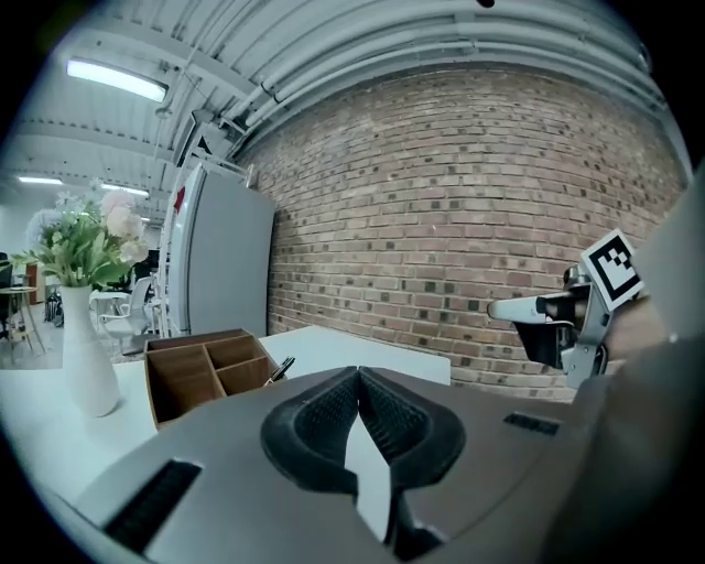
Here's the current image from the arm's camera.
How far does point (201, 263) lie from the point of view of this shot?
0.665 meters
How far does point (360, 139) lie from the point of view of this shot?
0.802 meters
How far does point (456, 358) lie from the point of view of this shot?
0.597 meters
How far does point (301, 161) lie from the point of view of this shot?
1.024 meters
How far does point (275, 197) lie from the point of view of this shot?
1.141 meters
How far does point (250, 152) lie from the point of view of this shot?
1.472 meters
